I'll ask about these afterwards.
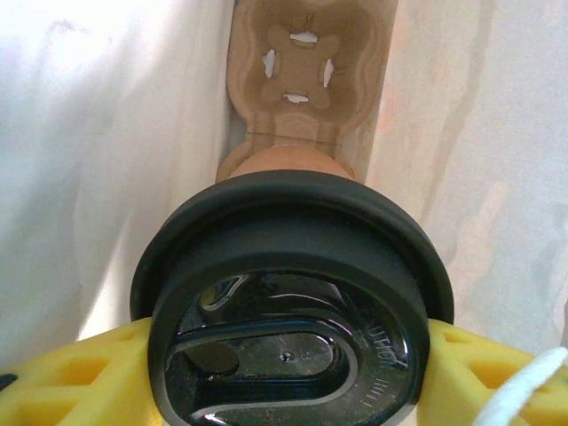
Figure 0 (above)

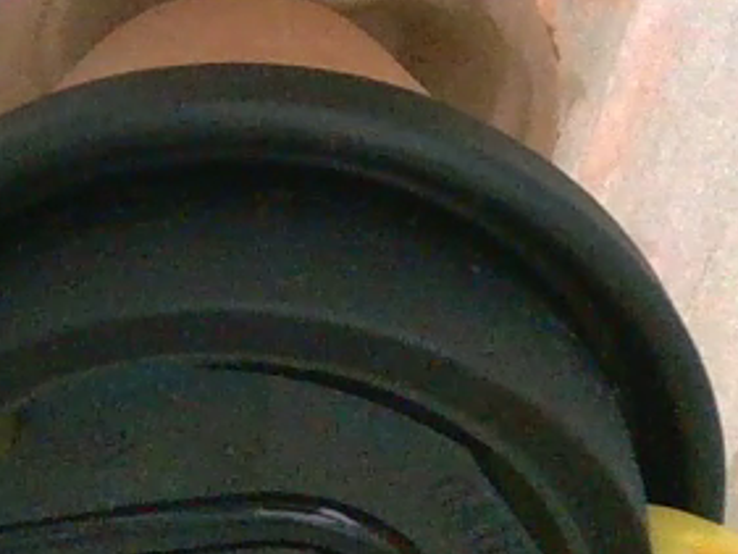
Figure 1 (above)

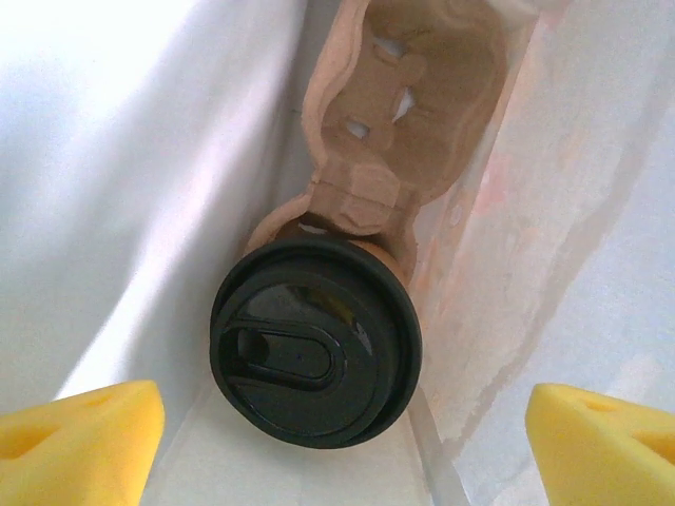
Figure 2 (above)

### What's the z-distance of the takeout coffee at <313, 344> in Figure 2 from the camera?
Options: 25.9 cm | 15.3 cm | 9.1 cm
15.3 cm

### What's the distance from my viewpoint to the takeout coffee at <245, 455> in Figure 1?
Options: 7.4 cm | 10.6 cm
7.4 cm

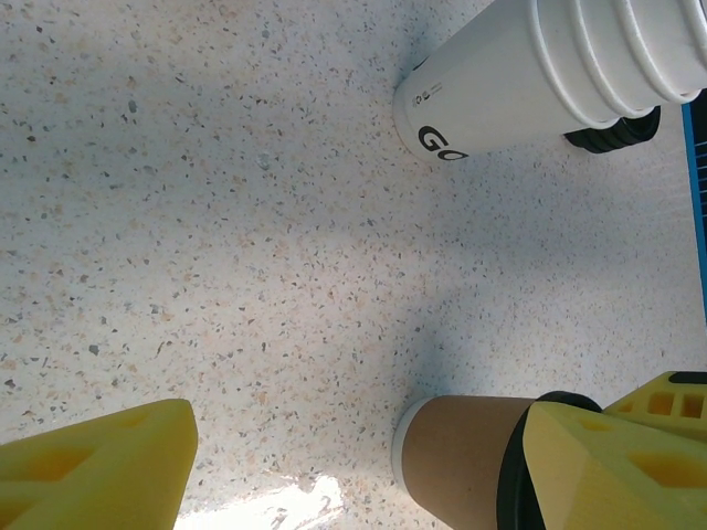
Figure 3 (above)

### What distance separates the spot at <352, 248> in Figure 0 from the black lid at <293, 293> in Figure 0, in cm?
1.6 cm.

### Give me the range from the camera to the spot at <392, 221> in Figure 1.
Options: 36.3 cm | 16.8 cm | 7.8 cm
7.8 cm

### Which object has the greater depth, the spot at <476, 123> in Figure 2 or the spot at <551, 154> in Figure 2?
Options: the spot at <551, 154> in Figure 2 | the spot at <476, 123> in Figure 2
the spot at <476, 123> in Figure 2

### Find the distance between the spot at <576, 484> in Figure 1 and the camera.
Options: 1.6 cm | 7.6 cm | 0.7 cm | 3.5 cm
7.6 cm

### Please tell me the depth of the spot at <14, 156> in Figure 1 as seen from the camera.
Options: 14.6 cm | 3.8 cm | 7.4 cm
7.4 cm

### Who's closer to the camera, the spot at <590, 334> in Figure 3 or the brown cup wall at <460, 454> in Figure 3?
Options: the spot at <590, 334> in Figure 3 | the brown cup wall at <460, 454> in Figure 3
the brown cup wall at <460, 454> in Figure 3

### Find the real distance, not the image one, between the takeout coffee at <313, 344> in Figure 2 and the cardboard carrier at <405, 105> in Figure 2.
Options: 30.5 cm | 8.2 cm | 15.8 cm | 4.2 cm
15.8 cm

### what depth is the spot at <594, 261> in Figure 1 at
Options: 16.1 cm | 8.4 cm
8.4 cm

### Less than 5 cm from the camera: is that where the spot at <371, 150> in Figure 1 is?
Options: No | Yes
No

